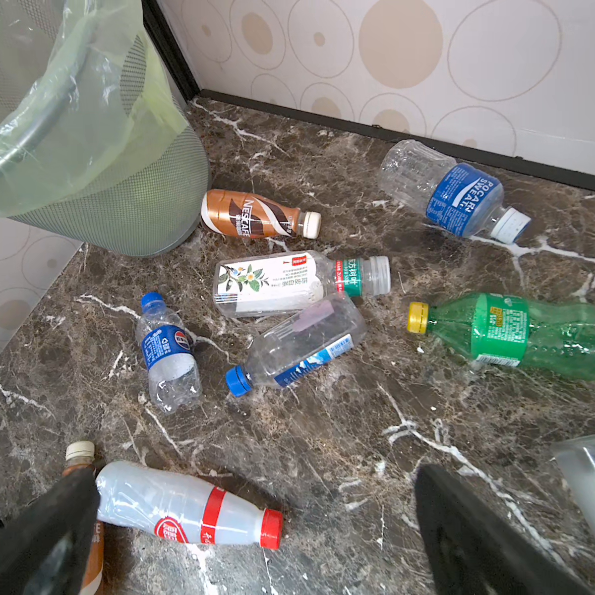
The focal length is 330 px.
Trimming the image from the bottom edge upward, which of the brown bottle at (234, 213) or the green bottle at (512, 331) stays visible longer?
the brown bottle
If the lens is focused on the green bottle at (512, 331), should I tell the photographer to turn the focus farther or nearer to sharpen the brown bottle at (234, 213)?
farther
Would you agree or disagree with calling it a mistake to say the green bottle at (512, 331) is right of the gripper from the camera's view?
disagree
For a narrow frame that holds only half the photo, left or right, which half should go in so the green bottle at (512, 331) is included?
right
